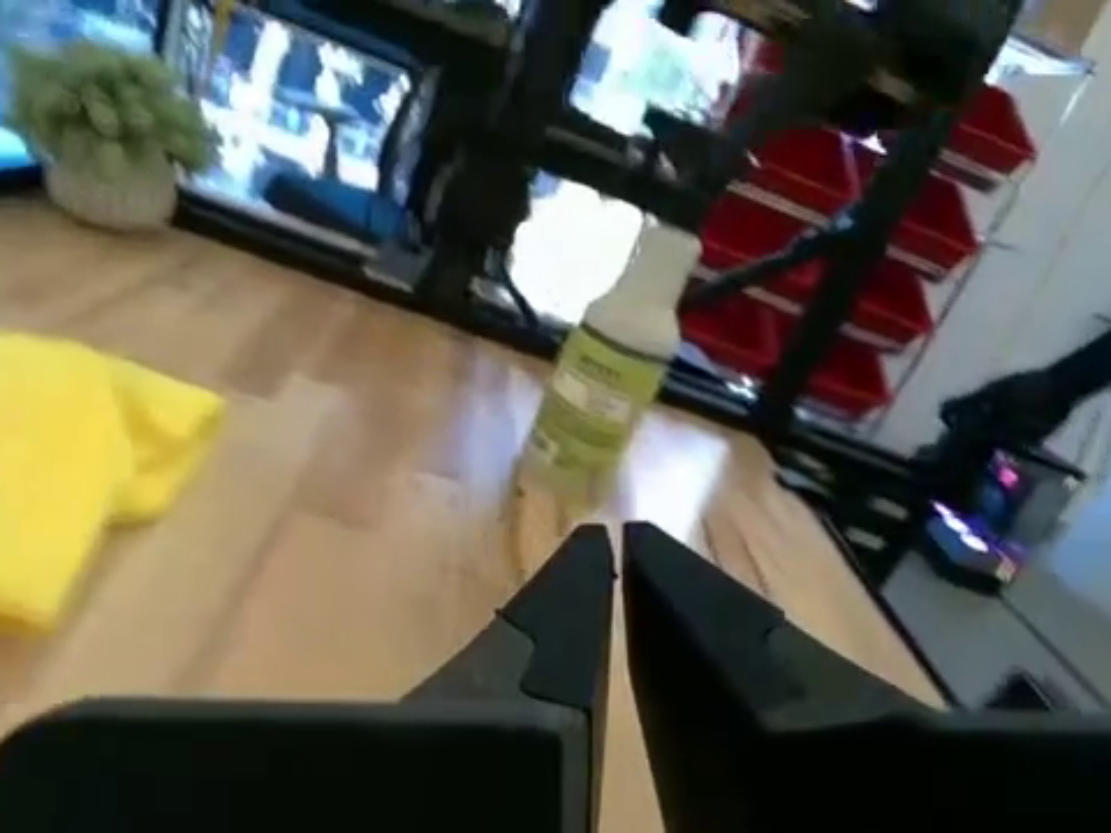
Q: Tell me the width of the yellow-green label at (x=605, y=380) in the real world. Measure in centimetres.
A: 6.2 centimetres
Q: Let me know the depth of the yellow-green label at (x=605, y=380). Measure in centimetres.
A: 47.2 centimetres
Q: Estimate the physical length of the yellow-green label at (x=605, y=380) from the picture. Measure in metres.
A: 0.090 metres
